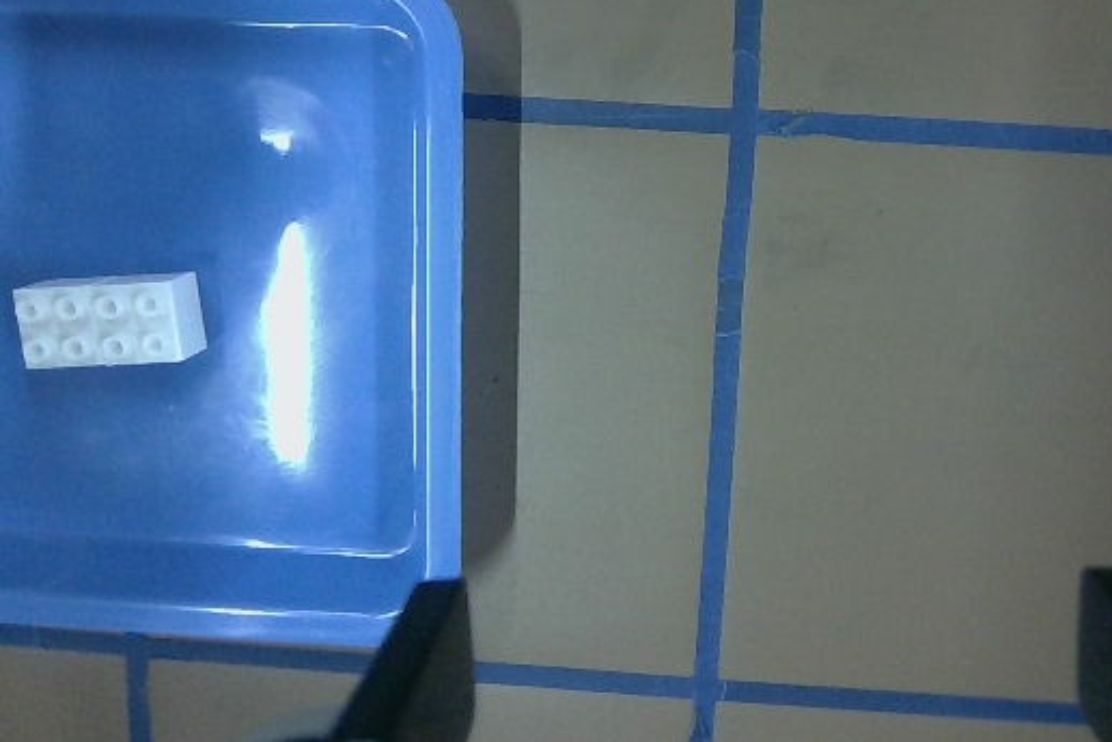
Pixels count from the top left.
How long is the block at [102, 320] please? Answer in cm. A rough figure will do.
7 centimeters.
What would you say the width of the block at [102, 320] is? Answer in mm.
34 millimeters.
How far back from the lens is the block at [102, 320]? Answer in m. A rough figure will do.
0.39 meters.
